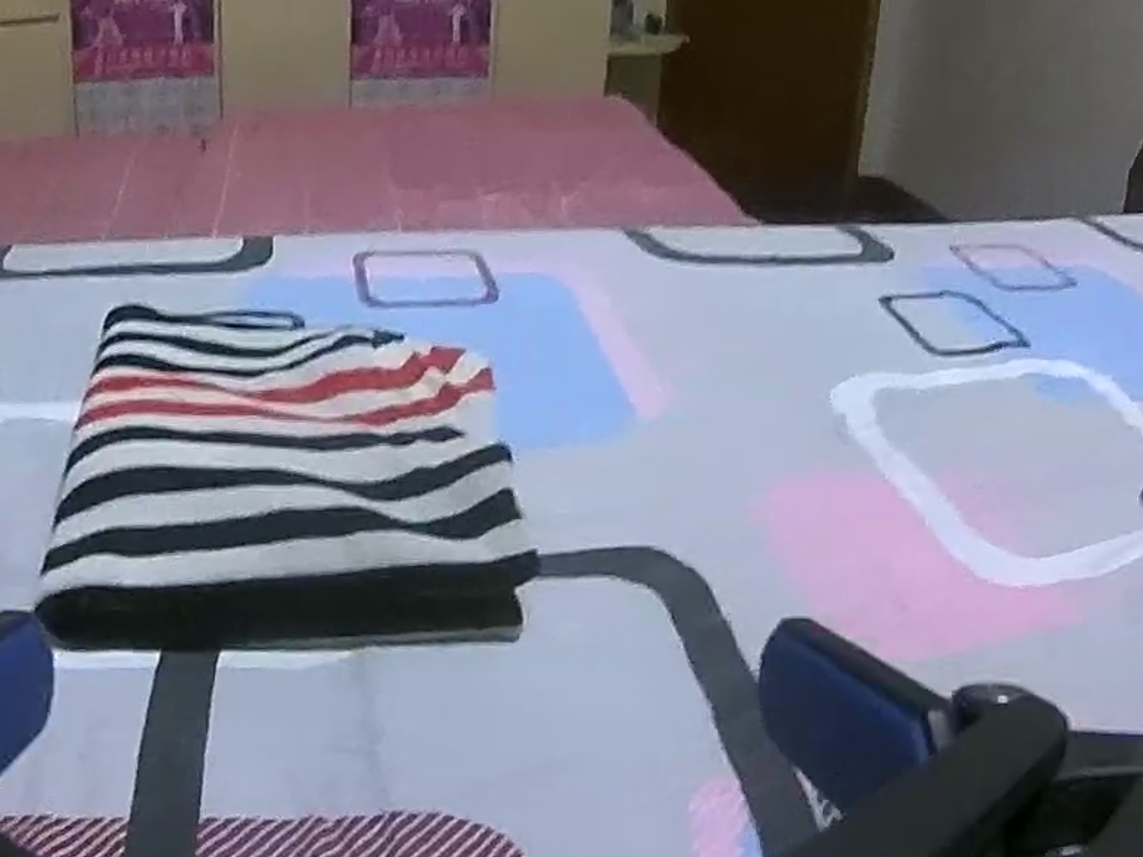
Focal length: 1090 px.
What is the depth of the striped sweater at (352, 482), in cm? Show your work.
Physical size ≈ 21.2 cm
Edge pixels: (64, 474), (511, 487)
Size in the image = √((511 − 64)² + (487 − 474)²) = 447 px
Distance from the camera = focal length × physical size ÷ size in the image = 1090 × 21.2 ÷ 447 = 51.7 cm
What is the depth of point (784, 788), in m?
0.380
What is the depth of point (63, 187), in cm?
200.8
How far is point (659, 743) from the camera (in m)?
0.406
